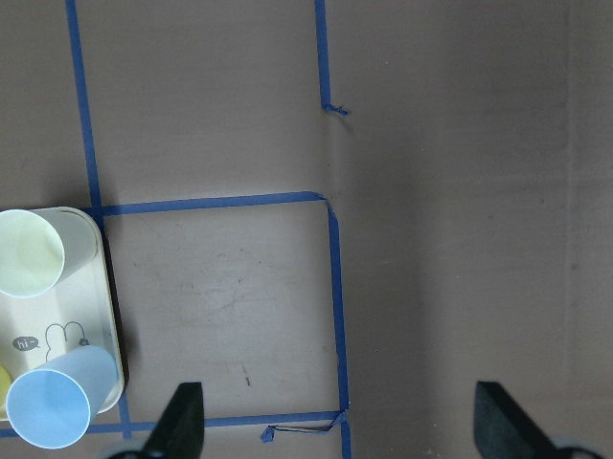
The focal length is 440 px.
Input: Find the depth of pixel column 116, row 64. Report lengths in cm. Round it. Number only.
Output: 43
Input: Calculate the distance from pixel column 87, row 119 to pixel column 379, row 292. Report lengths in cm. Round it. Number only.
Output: 34
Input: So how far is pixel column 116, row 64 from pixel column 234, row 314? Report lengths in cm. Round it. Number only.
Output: 27
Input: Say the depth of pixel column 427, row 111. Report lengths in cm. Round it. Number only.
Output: 44
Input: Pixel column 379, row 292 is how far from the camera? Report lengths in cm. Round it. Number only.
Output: 46
